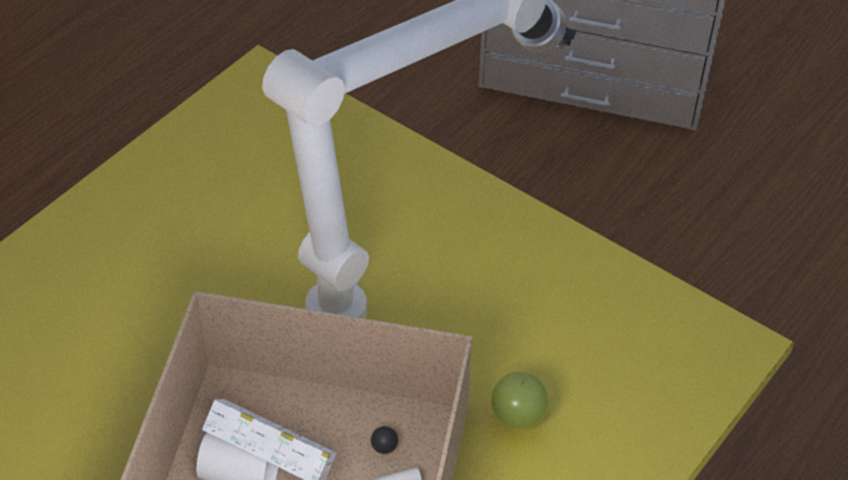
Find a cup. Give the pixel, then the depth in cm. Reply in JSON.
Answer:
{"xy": [230, 462], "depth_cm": 196.2}

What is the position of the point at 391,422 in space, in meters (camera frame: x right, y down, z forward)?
(-0.047, 0.266, 2.101)

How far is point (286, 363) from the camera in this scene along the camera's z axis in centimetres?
212.3

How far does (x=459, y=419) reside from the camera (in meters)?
2.00

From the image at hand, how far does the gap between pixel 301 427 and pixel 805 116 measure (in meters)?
2.01

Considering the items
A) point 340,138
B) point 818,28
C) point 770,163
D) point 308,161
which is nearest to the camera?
point 308,161

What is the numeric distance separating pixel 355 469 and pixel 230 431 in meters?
0.21

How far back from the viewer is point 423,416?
2.11 m

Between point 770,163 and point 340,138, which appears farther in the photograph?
point 770,163

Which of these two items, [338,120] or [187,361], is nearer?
[187,361]

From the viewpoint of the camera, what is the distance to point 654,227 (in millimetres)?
3385

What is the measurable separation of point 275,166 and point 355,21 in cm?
149.2

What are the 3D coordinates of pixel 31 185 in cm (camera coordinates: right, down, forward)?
(-93.9, -13.0, 344.9)

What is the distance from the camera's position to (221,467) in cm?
196.5

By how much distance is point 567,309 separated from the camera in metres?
2.25

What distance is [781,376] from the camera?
3.10 m

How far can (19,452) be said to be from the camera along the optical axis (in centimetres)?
206.2

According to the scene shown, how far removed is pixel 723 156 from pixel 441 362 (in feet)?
5.58

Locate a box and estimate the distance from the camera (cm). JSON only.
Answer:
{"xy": [268, 441], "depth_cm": 191.7}
